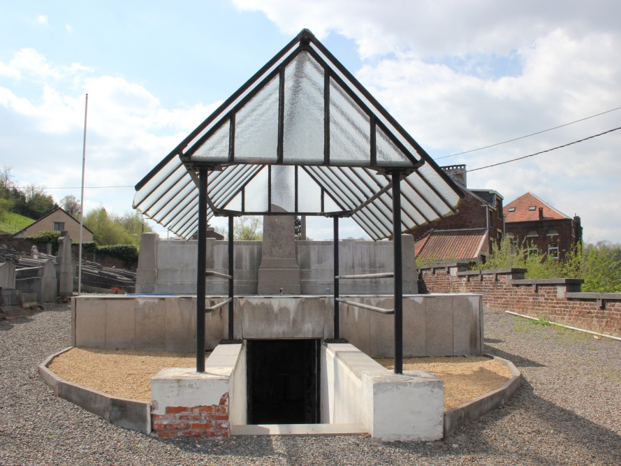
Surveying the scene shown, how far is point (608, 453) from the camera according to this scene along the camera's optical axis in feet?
13.0

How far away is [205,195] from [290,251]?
8399 millimetres

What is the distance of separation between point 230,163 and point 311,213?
309 cm

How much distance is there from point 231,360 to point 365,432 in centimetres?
184

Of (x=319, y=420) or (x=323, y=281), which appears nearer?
(x=319, y=420)

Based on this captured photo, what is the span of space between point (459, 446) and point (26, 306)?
1558 centimetres

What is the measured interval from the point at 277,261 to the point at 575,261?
31.0ft

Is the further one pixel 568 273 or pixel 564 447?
pixel 568 273

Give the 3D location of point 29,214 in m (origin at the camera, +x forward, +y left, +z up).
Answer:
(69.78, 37.58, 2.54)

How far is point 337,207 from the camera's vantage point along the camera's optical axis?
7574 mm

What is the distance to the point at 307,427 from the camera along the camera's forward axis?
14.7 feet

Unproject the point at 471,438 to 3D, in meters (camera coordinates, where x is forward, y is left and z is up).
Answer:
(4.25, -1.35, -1.71)

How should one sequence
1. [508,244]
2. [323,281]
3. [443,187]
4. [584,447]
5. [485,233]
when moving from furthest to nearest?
[485,233]
[508,244]
[323,281]
[443,187]
[584,447]

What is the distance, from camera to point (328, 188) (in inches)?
290

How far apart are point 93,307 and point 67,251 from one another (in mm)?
14673

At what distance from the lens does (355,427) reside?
446cm

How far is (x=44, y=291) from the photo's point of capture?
18543 millimetres

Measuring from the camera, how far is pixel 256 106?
4576 millimetres

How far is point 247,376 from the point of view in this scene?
29.7 feet

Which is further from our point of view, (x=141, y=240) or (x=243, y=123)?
(x=141, y=240)

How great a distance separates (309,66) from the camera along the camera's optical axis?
4697 millimetres

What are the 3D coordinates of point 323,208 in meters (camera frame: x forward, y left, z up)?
(7.57, -0.19, 0.36)

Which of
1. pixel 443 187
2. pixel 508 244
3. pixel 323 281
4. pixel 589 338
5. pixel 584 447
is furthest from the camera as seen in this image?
pixel 508 244
